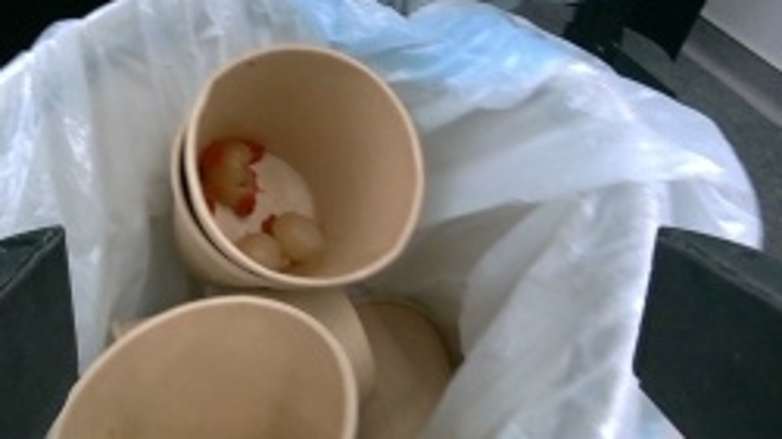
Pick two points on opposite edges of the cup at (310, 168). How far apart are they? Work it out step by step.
Actual size ≈ 7.2 cm
Opposite edges: (182, 168), (422, 168)
Size in pixels = 422 - 182 = 240 px
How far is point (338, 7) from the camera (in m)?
0.222
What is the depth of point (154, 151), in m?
0.248
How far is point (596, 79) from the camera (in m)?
0.201
